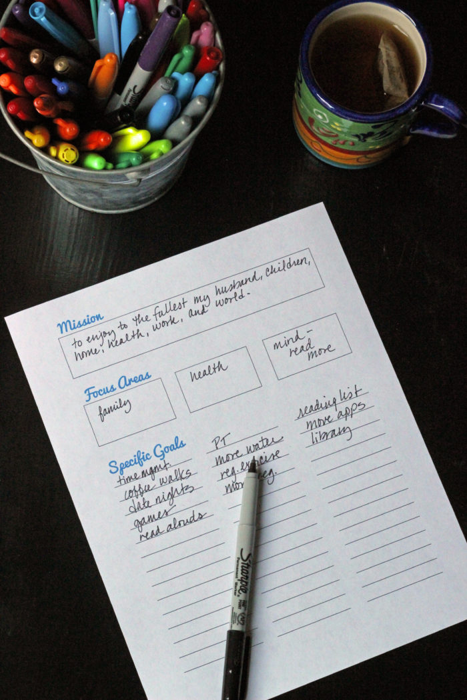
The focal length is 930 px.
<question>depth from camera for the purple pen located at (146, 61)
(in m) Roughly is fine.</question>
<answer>Somewhere near 0.57 metres.</answer>
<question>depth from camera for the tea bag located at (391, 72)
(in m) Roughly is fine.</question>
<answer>Somewhere near 0.63 metres.</answer>
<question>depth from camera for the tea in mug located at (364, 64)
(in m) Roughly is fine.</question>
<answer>Somewhere near 0.65 metres.</answer>
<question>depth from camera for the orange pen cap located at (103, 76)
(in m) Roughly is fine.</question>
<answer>Somewhere near 0.58 metres.</answer>
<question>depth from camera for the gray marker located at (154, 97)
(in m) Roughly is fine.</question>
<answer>Somewhere near 0.59 metres.</answer>
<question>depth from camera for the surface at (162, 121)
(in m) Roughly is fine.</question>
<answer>Somewhere near 0.58 metres.</answer>
